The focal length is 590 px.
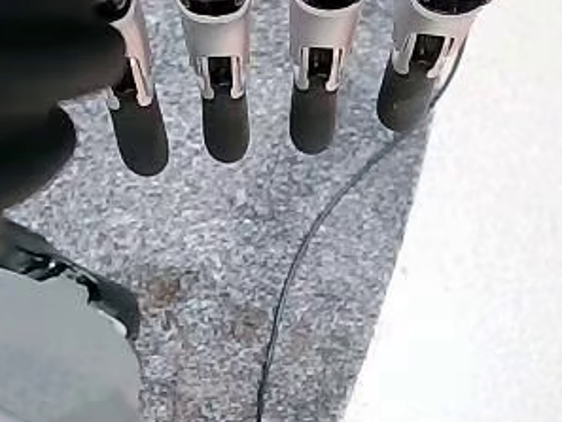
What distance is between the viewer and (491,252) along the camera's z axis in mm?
687

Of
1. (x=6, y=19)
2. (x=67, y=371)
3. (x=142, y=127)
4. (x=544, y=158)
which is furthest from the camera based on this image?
(x=544, y=158)

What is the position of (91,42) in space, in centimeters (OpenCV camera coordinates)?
(-1.9, -1.7, 6.3)

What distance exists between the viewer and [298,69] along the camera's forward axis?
0.17 metres

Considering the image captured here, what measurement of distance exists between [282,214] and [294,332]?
11.9cm

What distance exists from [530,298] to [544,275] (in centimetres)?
3.2

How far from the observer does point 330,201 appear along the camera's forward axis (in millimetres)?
625

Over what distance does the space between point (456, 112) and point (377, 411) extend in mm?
344

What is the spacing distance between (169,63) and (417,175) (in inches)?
11.29

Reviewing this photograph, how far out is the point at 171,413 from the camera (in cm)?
54.0

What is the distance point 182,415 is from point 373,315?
22.3 centimetres

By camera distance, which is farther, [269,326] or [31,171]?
[269,326]

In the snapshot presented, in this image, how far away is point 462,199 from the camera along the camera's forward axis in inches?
26.99

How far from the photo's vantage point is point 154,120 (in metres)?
0.17

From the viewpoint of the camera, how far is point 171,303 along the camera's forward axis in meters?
0.55

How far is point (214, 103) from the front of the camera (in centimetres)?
16.2

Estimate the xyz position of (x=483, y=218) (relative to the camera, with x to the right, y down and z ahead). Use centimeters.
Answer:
(22.9, 1.1, 69.0)

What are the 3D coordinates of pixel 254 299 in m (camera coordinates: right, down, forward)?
(-0.026, 0.088, 0.583)

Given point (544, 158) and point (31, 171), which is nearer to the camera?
point (31, 171)

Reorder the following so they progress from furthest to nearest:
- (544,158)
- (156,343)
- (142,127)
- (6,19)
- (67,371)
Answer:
(544,158), (156,343), (67,371), (142,127), (6,19)

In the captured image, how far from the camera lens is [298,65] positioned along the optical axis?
166 millimetres

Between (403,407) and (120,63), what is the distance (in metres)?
0.61

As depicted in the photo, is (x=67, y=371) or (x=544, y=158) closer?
(x=67, y=371)
